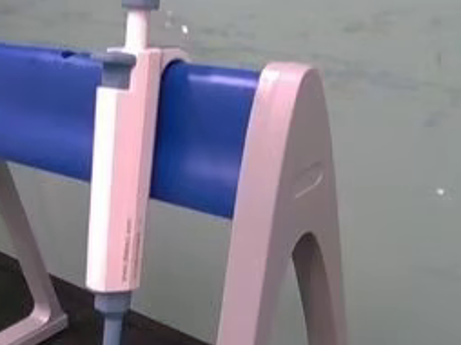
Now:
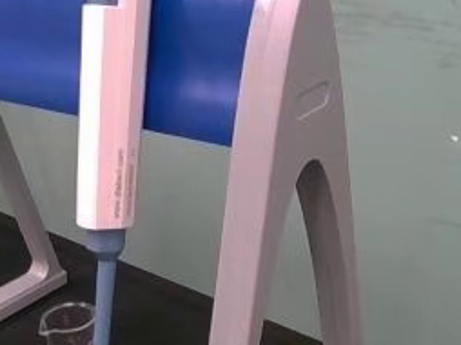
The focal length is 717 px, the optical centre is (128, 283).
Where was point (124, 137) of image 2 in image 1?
[133, 208]
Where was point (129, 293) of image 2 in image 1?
[130, 339]
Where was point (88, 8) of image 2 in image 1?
[101, 90]
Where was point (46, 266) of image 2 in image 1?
[48, 309]
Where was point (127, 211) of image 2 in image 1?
[134, 275]
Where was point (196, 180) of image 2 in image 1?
[192, 222]
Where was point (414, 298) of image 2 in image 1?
[402, 342]
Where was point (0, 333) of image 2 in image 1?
out of view
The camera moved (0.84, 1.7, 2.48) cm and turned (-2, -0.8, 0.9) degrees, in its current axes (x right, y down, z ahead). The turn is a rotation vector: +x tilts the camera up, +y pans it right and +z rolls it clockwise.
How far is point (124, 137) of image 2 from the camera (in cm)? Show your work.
Same point in image 1: (133, 208)
Lens distortion: small
Without the rotation = (133, 208) rotated by (2, 0.8, -0.9) degrees = (142, 182)
Disparity in y = 182 − 137 = 45 px
Pixels from centre = 182 − 283 = -101 px
Depth = (focal length × move down − pixels from centre × move ahead) / disparity = (717 × 1.7 − (-101) × 2.48) / 45 = (1218.9 − (-250.48)) / 45 = 1469.38 / 45 = 32.7 cm
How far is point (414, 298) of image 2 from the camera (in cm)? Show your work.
Same point in image 1: (402, 342)
Lens distortion: small
Without the rotation = (402, 342) rotated by (2, 0.8, -0.9) degrees = (414, 313)
Disparity in y = 313 − 298 = 15 px
Pixels from centre = 313 − 283 = 30 px
Depth = (focal length × move down − pixels from centre × move ahead) / disparity = (717 × 1.7 − 30 × 2.48) / 15 = (1218.9 − 74.4) / 15 = 1144.5 / 15 = 76.3 cm
